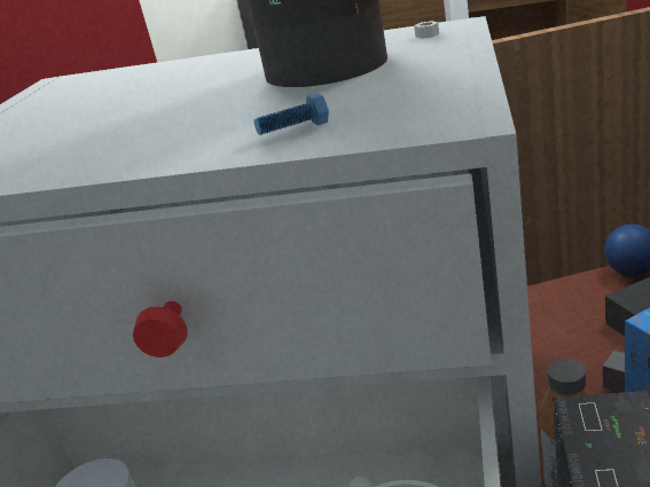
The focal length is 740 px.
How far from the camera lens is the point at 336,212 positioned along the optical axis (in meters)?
0.37

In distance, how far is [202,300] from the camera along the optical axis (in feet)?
1.33

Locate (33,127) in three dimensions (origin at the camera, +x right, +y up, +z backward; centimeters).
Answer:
(-19.8, 7.9, -51.8)

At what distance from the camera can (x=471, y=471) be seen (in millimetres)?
506

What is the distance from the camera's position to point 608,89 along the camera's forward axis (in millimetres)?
1117

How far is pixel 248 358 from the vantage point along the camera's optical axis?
42.1 centimetres

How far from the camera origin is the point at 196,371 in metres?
0.43

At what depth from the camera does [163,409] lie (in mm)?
547

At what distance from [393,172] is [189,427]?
285 millimetres

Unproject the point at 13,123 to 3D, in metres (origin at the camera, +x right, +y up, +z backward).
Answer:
(-0.221, 0.086, -0.540)

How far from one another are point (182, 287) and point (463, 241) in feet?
0.50

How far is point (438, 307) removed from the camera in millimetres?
388

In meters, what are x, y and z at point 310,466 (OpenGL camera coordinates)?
(-0.011, -0.163, -0.541)

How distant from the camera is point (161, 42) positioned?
1.76 metres
